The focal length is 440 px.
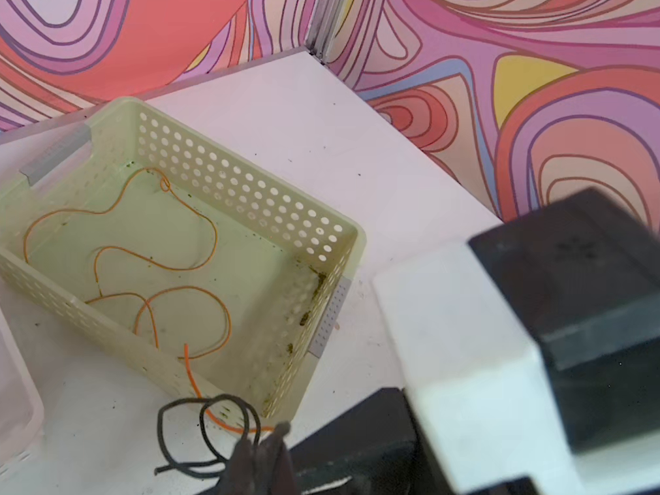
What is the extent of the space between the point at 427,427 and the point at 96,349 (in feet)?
1.211

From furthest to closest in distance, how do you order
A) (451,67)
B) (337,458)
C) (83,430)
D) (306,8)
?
(306,8) → (451,67) → (83,430) → (337,458)

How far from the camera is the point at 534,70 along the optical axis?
610 mm

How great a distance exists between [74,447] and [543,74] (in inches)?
25.68

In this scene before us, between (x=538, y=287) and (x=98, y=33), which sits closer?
(x=538, y=287)

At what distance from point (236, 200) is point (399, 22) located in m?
0.420

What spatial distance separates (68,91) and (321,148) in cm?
34.7

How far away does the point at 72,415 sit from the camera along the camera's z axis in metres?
0.333

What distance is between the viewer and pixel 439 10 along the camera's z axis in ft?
2.147

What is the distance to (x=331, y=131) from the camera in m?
0.651

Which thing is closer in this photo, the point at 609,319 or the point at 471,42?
the point at 609,319

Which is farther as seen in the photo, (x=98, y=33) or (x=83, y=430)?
(x=98, y=33)

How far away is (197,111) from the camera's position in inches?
22.92

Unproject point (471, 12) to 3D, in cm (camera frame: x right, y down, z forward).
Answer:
(18.8, -30.4, 62.7)

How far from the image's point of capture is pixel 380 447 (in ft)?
0.465

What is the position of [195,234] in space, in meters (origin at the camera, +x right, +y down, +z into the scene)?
(-0.150, -0.014, 0.464)

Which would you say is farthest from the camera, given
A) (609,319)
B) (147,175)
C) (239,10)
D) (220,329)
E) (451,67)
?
(451,67)

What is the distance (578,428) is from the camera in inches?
3.28

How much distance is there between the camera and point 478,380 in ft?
0.242

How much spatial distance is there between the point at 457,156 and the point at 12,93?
0.639 meters

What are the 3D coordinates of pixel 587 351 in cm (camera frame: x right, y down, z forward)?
(3.6, 1.4, 7.2)

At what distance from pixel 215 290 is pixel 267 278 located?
0.059m

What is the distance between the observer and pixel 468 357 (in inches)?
2.96
